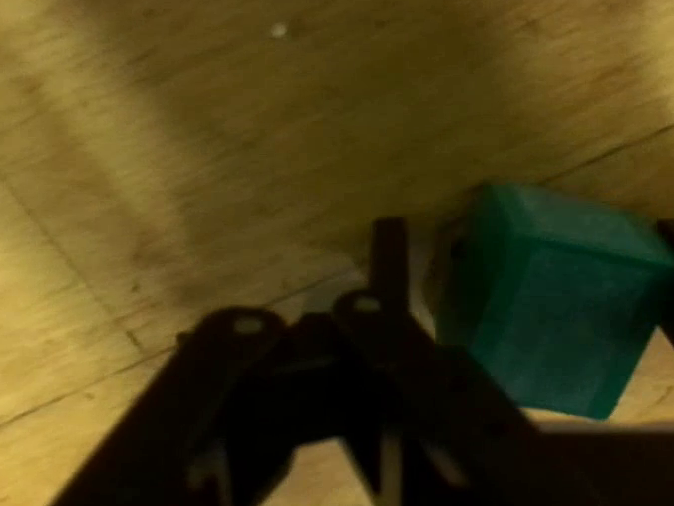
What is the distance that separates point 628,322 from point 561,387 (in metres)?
0.019

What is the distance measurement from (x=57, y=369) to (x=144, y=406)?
0.081 metres

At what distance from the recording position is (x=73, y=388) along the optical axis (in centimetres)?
17.3

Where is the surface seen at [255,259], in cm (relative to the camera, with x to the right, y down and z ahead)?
(-1.7, 0.1, 15.9)

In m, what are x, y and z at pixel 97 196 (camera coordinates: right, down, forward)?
(-0.048, -0.012, 0.152)

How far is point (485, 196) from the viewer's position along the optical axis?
0.488 ft

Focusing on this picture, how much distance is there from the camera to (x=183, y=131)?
14.6 cm

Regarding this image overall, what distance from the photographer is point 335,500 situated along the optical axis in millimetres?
192

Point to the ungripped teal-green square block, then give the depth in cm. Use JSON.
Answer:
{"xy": [573, 318], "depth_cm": 13.9}

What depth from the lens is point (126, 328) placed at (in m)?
0.167

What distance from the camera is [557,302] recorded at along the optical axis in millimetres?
137

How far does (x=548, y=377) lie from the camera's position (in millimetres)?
145

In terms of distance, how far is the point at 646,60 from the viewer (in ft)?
0.460

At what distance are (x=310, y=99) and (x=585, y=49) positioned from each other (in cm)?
5.5

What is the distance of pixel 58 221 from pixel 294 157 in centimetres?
5.0

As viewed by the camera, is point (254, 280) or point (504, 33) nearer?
point (504, 33)

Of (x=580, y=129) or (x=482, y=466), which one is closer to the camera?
(x=482, y=466)

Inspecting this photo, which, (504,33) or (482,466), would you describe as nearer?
(482,466)
